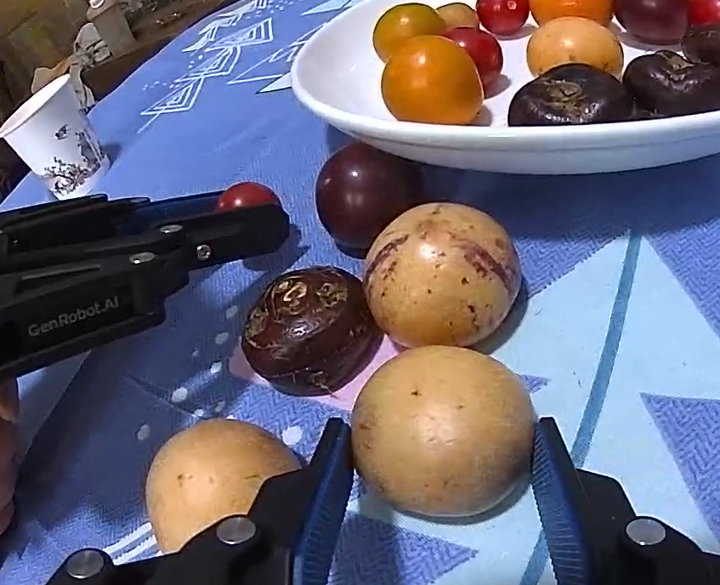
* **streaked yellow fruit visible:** True.
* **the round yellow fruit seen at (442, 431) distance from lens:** 0.107 metres.
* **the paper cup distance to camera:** 0.333 metres.
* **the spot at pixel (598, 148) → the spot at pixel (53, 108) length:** 0.360 metres.
